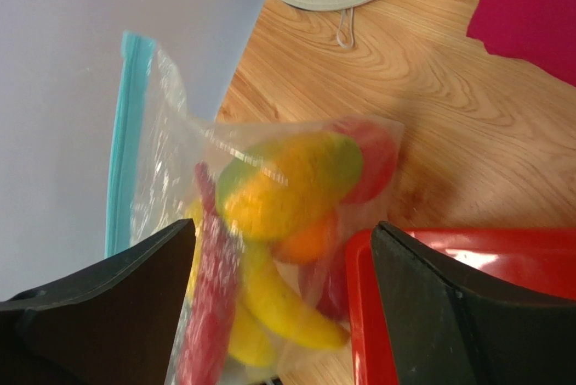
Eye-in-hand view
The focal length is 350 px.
In this image, is the fake food @ column 290, row 188 less than 20 centimeters from the tips of the fingers? Answer: yep
How far ahead along the tool axis is the magenta cloth @ column 569, row 39 from the TCP? Answer in a sentence. Answer: To be level with the magenta cloth @ column 569, row 39, the gripper must still advance 12.7 centimeters.
Tell me if the magenta cloth @ column 569, row 39 is further right than the fingers. Answer: yep
